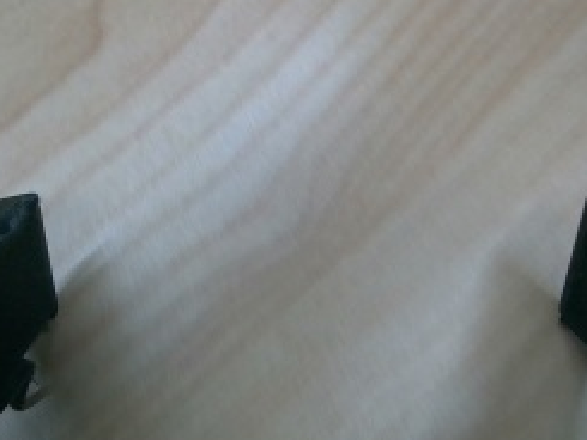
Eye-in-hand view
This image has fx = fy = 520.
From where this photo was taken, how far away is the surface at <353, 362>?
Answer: Roughly 9.1 cm.
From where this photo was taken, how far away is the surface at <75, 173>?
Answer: Roughly 10.3 cm.
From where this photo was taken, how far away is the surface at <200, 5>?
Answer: Roughly 12.2 cm.
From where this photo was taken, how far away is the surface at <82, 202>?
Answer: Roughly 10.1 cm.
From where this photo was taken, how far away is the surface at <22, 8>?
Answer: Roughly 12.0 cm.
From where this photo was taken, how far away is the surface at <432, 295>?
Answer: Roughly 9.6 cm.
